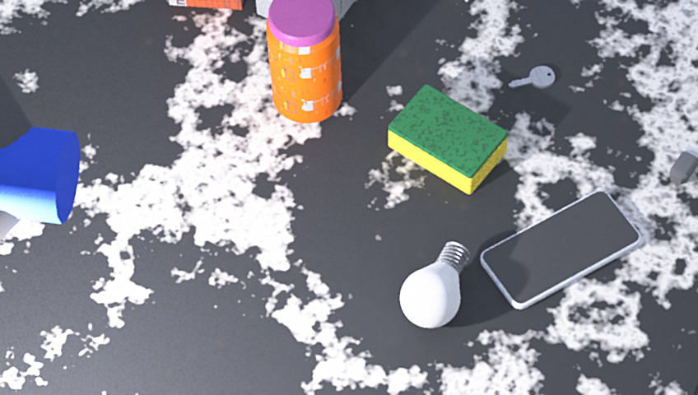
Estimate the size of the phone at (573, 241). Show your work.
True span ≈ 14.6 cm
Opposite edges: (496, 284), (624, 213)
Span in the image = √((624 − 496)² + (284 − 213)²) = 146 px
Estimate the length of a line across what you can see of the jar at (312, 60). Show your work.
True span ≈ 6.8 cm
Opposite edges: (269, 62), (340, 59)
Span in the image = √((340 − 269)² + (62 − 59)²) = 71 px
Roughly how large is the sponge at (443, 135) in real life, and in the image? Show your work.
True span ≈ 10.5 cm
Opposite edges: (401, 110), (493, 165)
Span in the image = √((493 − 401)² + (165 − 110)²) = 107 px
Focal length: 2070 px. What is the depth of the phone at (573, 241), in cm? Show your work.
Distance from the camera = focal length × true span / span in the image = 2070 × 14.6 / 146 = 207.0 cm
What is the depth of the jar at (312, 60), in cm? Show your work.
Distance from the camera = focal length × true span / span in the image = 2070 × 6.8 / 71 = 198.3 cm
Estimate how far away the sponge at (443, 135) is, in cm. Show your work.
Distance from the camera = focal length × true span / span in the image = 2070 × 10.5 / 107 = 203.1 cm
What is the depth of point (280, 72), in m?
2.00
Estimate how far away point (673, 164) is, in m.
2.01
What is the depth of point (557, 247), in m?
1.97
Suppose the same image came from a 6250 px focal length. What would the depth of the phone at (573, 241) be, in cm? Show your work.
Distance from the camera = focal length × true span / span in the image = 6250 × 14.6 / 146 = 625.0 cm
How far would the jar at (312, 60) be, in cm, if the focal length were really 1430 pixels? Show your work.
Distance from the camera = focal length × true span / span in the image = 1430 × 6.8 / 71 = 137.0 cm
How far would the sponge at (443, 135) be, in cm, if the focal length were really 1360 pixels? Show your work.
Distance from the camera = focal length × true span / span in the image = 1360 × 10.5 / 107 = 133.5 cm
